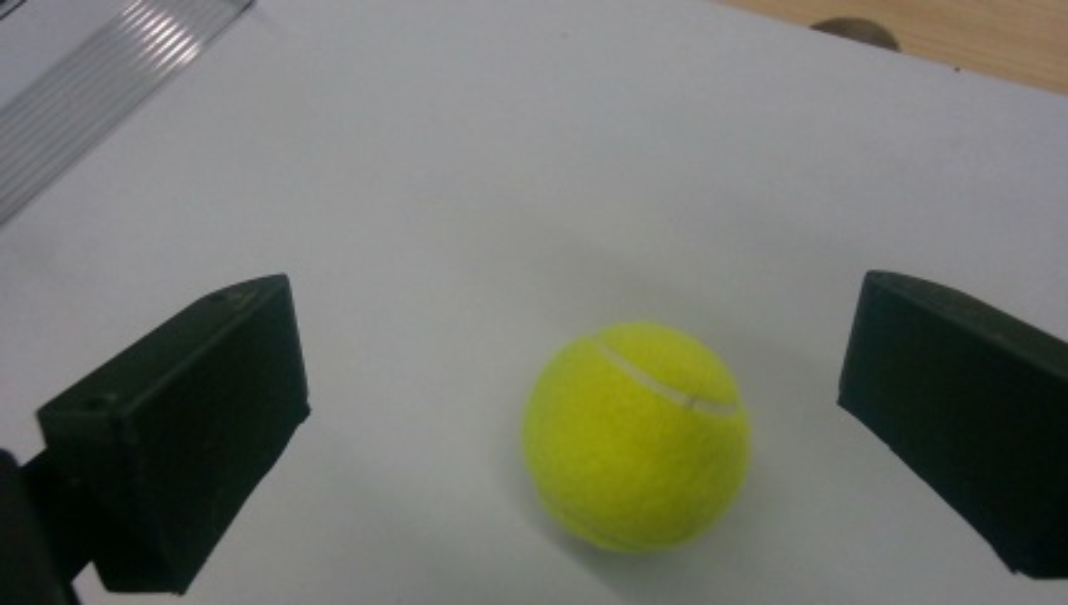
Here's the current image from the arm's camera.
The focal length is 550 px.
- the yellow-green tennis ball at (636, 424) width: 6.0 cm.
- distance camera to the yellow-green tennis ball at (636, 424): 13.6 cm.
